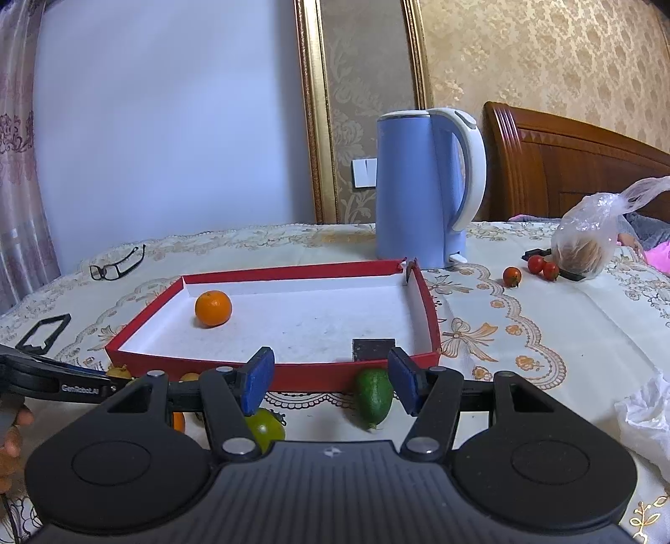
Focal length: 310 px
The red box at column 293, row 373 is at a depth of 22.9 cm.
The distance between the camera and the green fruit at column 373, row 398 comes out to 20.2 cm.
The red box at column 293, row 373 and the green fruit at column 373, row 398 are 6.4 cm apart.
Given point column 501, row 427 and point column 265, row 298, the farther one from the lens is point column 265, row 298.
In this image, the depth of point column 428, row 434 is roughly 6.0 cm.
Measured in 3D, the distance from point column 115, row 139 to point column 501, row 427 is 136.5 cm.
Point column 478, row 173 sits 35.0 cm from the camera.
